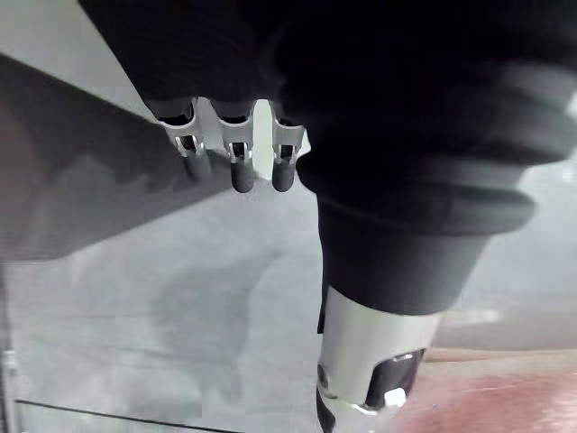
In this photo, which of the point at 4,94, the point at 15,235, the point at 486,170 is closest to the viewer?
the point at 486,170

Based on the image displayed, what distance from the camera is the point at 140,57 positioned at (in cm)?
6.8

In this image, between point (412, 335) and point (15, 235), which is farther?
point (15, 235)

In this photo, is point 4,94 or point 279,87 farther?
point 4,94

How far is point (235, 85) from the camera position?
7.3 centimetres

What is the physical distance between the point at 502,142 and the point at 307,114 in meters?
0.038

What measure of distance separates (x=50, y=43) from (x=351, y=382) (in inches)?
8.38

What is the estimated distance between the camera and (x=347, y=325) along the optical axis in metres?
0.068

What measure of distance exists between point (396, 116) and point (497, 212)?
0.027m

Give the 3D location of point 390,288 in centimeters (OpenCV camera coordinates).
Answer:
(2.1, 1.4, 5.9)

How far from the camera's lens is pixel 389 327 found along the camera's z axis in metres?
0.063

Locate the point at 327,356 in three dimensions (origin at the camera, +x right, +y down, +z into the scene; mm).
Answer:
(9, 39, 80)

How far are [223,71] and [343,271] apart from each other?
5.8 cm

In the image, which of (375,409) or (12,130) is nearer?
(375,409)

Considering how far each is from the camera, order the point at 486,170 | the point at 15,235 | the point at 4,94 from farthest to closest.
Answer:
the point at 15,235 → the point at 4,94 → the point at 486,170

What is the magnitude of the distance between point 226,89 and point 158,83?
0.020 metres

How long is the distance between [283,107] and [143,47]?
1.41 inches

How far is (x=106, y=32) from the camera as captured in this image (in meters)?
0.063

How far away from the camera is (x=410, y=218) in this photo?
0.165 feet

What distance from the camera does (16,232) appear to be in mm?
236

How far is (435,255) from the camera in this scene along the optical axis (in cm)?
5.4

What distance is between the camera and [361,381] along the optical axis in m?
0.074

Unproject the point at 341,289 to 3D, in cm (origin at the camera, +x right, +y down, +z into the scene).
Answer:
(1.1, 1.6, 6.7)
